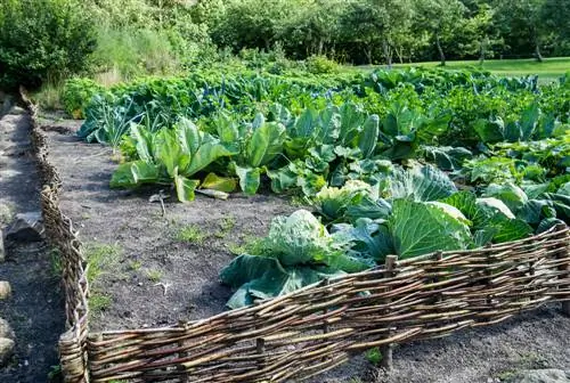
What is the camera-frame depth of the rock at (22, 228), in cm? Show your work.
Edge pixels: (6, 229), (44, 229)
Physical span across the line of sight ≈ 30.9 cm
Apparent span = 44 - 6 = 38 px
Focal length ≈ 620 px
Depth = focal length · physical span / apparent span = 620 · 30.9 / 38 = 504.2 cm
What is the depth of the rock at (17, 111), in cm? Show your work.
Edge pixels: (9, 110), (27, 112)
Physical span across the line of sight ≈ 37.3 cm
Apparent span = √((27 - 9)² + (112 - 110)²) = 18 px
Depth = focal length · physical span / apparent span = 620 · 37.3 / 18 = 1284.8 cm
